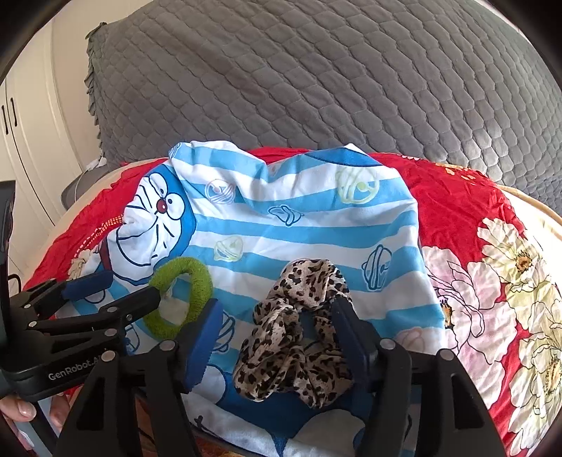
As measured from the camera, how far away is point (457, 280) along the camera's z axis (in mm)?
147

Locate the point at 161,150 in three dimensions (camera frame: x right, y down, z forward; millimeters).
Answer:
(-326, -263, 488)

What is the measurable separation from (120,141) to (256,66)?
47.8cm

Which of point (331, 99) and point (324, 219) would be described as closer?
point (324, 219)

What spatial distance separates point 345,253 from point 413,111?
1.220ft

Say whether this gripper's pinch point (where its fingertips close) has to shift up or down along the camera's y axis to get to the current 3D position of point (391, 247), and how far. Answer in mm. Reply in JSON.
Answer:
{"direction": "up", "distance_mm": 35}

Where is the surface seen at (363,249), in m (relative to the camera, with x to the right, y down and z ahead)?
(0.076, 0.004, 0.185)

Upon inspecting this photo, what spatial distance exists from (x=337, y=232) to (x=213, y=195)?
0.470 feet

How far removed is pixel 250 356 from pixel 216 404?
6.2cm

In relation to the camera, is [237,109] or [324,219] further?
[237,109]

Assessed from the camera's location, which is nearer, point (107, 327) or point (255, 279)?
point (107, 327)

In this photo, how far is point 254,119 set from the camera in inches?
16.02

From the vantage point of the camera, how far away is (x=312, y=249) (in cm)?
20.3

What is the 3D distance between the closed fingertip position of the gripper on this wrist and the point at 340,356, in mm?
48

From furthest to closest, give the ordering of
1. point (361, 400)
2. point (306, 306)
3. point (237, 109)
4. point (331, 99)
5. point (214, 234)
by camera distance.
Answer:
point (237, 109) > point (331, 99) > point (214, 234) > point (306, 306) > point (361, 400)

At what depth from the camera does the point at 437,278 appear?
0.156 m

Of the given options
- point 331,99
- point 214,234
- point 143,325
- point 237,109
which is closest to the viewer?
point 143,325

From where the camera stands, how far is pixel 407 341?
9.4 cm

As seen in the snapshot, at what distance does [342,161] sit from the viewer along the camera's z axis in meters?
0.167

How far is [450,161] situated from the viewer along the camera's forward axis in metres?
0.343

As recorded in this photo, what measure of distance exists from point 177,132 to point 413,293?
57.5 cm

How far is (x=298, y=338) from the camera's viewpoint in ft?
0.366

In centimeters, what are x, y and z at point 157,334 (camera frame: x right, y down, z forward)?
(-10.1, 7.3, 14.7)

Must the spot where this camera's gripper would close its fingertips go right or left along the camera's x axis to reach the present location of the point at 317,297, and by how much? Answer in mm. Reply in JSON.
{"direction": "right", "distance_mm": 25}

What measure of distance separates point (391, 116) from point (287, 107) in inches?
8.50

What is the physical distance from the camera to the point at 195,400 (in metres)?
0.094

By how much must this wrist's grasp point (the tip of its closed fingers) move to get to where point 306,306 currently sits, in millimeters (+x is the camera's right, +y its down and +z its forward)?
(17, 5, 13)
